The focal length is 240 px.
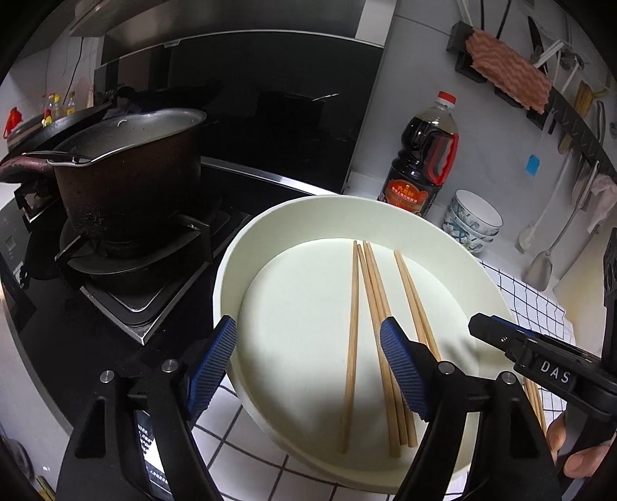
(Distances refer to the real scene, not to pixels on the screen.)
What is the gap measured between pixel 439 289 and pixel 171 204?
0.323m

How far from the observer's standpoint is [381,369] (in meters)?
0.177

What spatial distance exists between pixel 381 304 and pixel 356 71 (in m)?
0.344

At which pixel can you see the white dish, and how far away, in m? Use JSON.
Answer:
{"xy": [231, 270], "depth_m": 0.167}

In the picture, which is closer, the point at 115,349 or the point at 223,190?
the point at 115,349

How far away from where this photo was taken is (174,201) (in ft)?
0.660

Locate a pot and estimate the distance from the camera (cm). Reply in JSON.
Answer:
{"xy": [127, 185], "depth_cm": 14.6}

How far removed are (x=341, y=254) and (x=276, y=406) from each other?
18.3cm

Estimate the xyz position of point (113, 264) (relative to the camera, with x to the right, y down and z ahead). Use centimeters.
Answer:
(-18.6, 0.7, 16.9)

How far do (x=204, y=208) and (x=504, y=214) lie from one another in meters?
0.590

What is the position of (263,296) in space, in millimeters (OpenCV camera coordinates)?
(-41, 35, 210)

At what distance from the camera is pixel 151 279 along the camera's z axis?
21.0cm

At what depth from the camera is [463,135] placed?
34.7 centimetres

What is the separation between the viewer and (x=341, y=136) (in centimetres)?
36.0

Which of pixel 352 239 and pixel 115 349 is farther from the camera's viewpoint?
pixel 352 239

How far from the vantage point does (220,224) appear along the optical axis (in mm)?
297

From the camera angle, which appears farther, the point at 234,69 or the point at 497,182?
the point at 497,182

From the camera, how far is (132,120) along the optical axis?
0.217m

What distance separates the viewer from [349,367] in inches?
6.95
